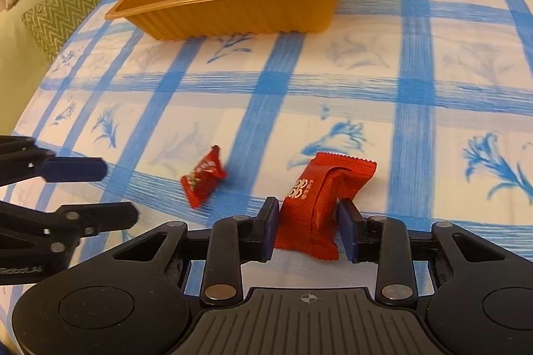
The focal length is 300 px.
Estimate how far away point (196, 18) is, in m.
0.267
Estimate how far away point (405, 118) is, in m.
0.206
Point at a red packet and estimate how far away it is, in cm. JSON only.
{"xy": [200, 182], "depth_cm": 19.2}
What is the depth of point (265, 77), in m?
0.255
